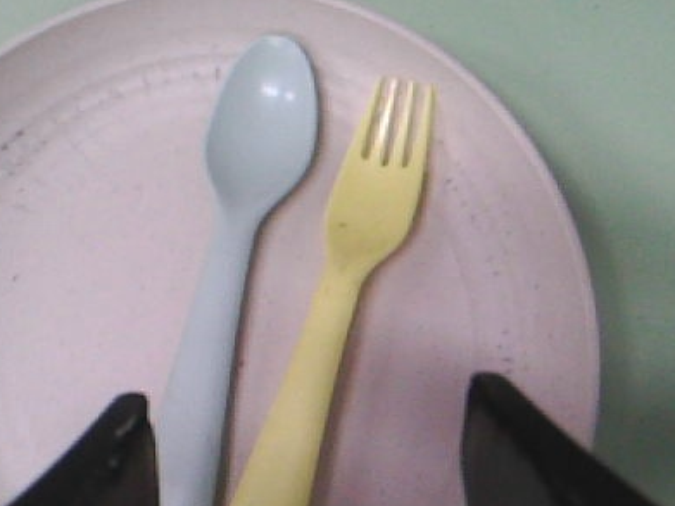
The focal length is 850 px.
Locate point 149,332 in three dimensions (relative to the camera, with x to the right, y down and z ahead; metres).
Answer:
(-0.053, 0.022, 0.238)

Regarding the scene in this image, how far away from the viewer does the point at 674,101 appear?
259 millimetres

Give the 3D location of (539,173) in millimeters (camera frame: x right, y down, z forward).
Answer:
(53, -21, 227)

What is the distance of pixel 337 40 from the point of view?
25.4 centimetres

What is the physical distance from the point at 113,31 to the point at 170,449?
0.12m

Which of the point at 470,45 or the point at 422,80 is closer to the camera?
the point at 422,80

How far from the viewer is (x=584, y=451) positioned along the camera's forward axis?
94mm

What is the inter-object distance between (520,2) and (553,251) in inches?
3.44

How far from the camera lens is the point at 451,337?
24.0cm

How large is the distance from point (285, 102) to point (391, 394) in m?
0.09

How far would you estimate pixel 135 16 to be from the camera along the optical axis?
25.1 centimetres

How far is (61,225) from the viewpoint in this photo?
0.807 ft

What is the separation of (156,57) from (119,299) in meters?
0.08

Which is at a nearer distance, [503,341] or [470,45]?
[503,341]

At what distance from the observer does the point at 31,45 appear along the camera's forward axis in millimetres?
247

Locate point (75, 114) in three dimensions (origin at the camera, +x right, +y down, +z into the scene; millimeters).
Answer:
(-80, -42, 255)

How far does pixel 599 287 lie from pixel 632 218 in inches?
0.91

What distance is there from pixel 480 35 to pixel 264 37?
67 millimetres

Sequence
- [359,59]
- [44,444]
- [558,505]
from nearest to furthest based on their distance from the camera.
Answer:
[558,505]
[44,444]
[359,59]

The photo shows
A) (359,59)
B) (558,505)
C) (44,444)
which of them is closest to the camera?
(558,505)

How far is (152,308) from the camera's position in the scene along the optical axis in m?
0.24

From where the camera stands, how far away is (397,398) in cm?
23.6

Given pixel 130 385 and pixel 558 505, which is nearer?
pixel 558 505
